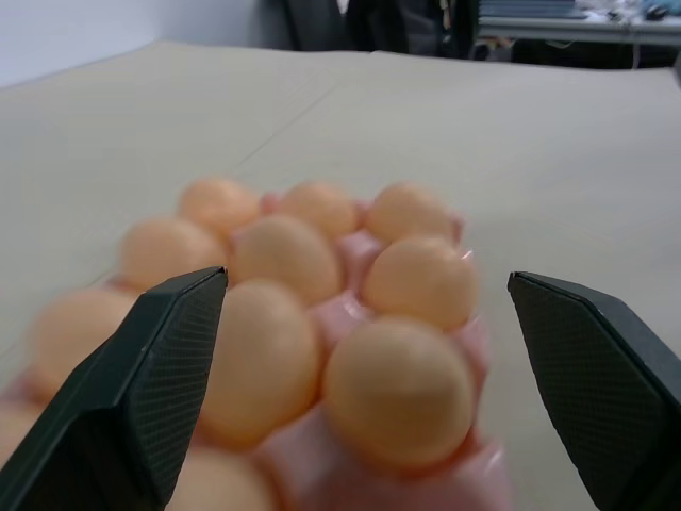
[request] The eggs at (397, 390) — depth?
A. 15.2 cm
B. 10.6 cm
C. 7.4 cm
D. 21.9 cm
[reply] B
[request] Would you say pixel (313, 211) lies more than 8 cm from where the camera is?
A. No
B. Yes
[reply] B
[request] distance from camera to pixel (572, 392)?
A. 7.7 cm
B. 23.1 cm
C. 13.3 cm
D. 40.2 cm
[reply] A
